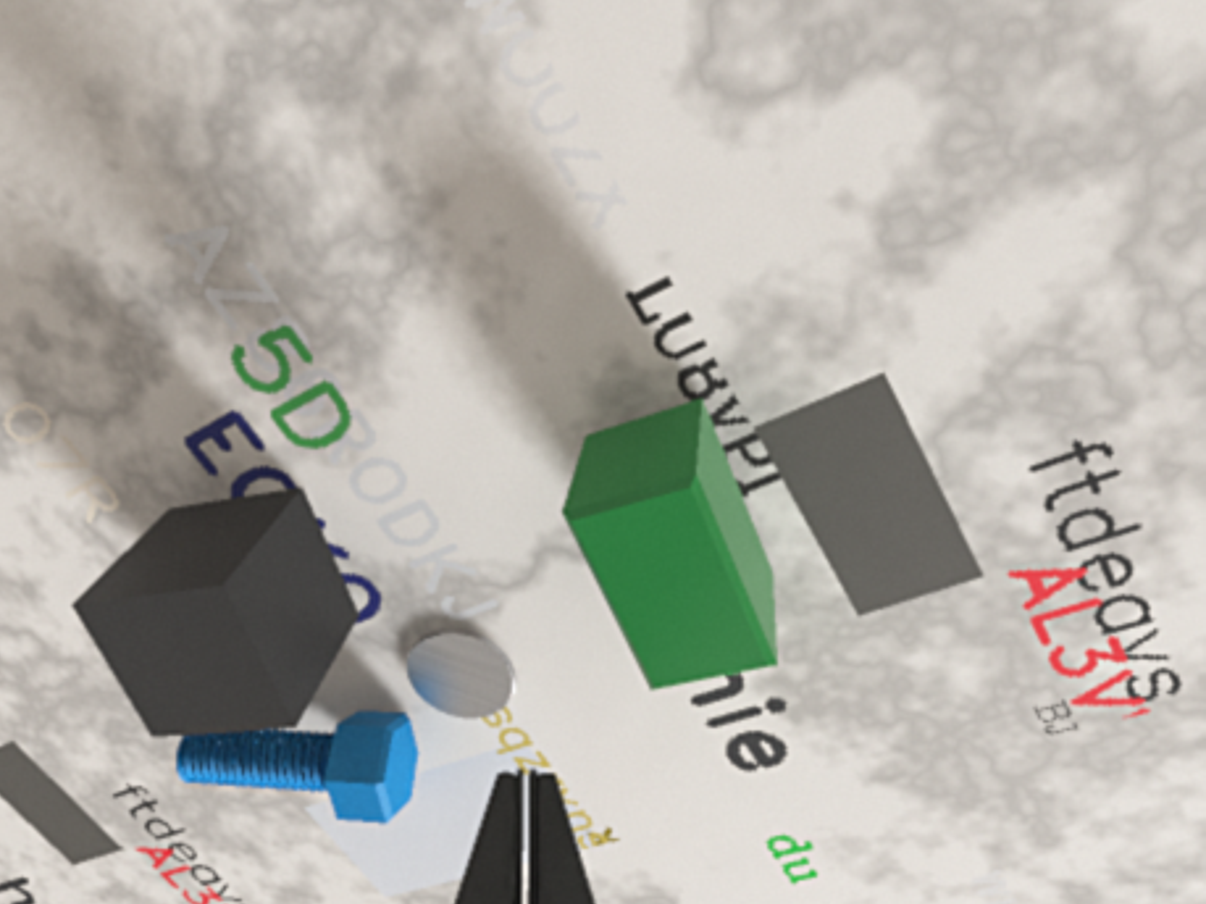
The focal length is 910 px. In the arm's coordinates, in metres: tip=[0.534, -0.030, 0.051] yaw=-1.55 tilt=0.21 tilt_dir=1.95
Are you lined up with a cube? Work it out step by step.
Cube: at (222, 616)
Where the gripper would land: (560, 670)
Gap right in the image ≈ -0.050 m
Gap up in the image ≈ 0.028 m
Image right, in the arm's axes = (cos(yaw), sin(yaw)) = (cos(-1.55), sin(-1.55)) = (0.021, -1.000)
Image up, in the arm's axes = (-sin(yaw), cos(yaw)) = (1.000, 0.021)
Move = gap right * image right + gap up * image up = -0.050 * (0.021, -1.000) + 0.028 * (1.000, 0.021) = (0.027, 0.051) m
Goal = tip + move = (0.534, -0.030) + (0.027, 0.051) = (0.561, 0.021) m
Length of the move = sqrt(0.027^2 + 0.051^2) = 0.058 m
Lined up (within 0.02 m)? 0.058 >= 0.02, so no
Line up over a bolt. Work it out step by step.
Bolt: at (306, 760)
Where the gripper would land: (560, 670)
Gap right in the image ≈ -0.049 m
Gap up in the image ≈ -0.022 m
Image right, in the arm's axes = (cos(yaw), sin(yaw)) = (cos(-1.55), sin(-1.55)) = (0.021, -1.000)
Image up, in the arm's axes = (-sin(yaw), cos(yaw)) = (1.000, 0.021)
Move = gap right * image right + gap up * image up = -0.049 * (0.021, -1.000) + (-0.022) * (1.000, 0.021) = (-0.023, 0.049) m
Goal = tip + move = (0.534, -0.030) + (-0.023, 0.049) = (0.511, 0.019) m
Length of the move = sqrt((-0.023)^2 + 0.049^2) = 0.054 m
Lined up already (within 0.02 m)? 0.054 >= 0.02, so no
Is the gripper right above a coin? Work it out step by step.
Coin: at (461, 674)
Where the gripper would land: (560, 670)
Gap right in the image ≈ -0.020 m
Gap up in the image ≈ -0.004 m
Image right, in the arm's axes = (cos(yaw), sin(yaw)) = (cos(-1.55), sin(-1.55)) = (0.021, -1.000)
Image up, in the arm's axes = (-sin(yaw), cos(yaw)) = (1.000, 0.021)
Move = gap right * image right + gap up * image up = -0.020 * (0.021, -1.000) + (-0.004) * (1.000, 0.021) = (-0.004, 0.020) m
Goal = tip + move = (0.534, -0.030) + (-0.004, 0.020) = (0.530, -0.010) m
Length of the move = sqrt((-0.004)^2 + 0.020^2) = 0.02040 m
Lined up (within 0.02 m)? 0.02040 >= 0.02, so no
